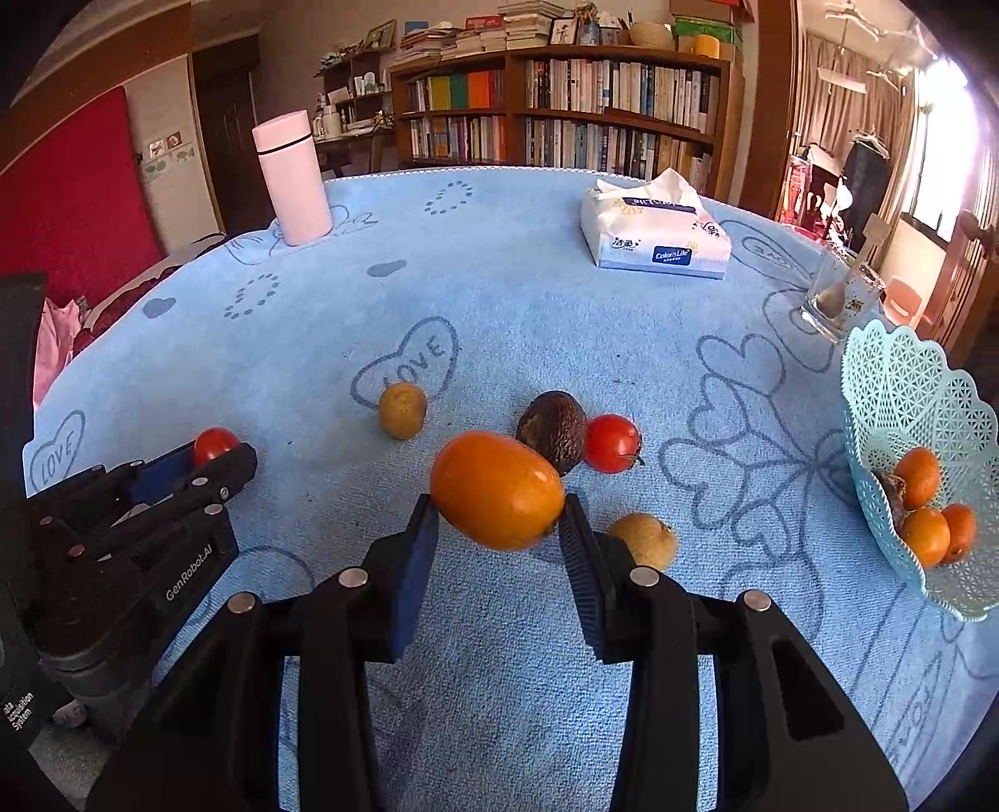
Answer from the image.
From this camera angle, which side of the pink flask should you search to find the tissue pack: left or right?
right
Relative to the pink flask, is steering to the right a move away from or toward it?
away from
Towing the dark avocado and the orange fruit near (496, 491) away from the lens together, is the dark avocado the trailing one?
no
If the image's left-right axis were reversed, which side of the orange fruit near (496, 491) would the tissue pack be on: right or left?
left
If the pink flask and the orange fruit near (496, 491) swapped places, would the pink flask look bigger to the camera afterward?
yes
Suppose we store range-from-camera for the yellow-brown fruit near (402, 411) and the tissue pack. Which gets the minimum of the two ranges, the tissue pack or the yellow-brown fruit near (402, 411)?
the yellow-brown fruit
